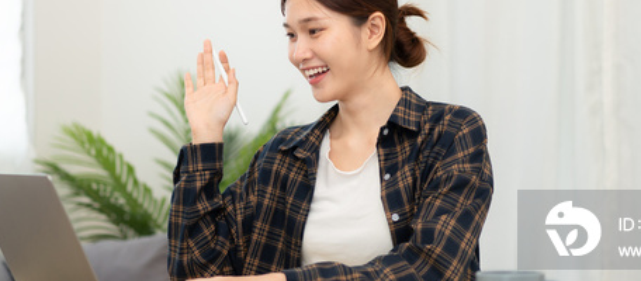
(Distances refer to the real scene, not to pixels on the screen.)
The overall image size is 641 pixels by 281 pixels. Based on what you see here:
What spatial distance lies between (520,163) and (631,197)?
0.35m

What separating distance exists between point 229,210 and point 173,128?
152cm

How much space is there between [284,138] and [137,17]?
1861mm

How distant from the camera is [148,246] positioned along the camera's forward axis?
301cm

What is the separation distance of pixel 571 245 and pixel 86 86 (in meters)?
1.77

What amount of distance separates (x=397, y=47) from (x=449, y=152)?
0.35m

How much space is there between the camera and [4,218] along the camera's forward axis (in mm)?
1368

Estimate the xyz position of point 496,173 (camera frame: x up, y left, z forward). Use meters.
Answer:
(-0.10, -0.56, 3.18)

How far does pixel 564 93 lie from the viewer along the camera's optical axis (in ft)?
10.4

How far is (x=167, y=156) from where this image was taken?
3591 mm

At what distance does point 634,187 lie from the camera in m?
3.08

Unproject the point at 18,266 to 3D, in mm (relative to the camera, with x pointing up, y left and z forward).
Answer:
(-179, 430, 1420)

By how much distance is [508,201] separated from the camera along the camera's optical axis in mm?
3163

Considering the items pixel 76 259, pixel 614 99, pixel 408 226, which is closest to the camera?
pixel 76 259

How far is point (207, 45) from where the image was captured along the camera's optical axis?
176 cm

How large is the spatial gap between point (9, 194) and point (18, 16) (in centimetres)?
207

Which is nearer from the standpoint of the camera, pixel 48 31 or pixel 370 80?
pixel 370 80

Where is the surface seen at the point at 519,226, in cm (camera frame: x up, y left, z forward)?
(-27, -63, 317)

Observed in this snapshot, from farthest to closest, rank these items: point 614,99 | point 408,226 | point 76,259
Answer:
point 614,99
point 408,226
point 76,259

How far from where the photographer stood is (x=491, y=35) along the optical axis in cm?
320

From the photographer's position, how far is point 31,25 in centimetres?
332

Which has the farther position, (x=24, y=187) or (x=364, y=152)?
(x=364, y=152)

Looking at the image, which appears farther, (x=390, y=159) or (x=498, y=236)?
(x=498, y=236)
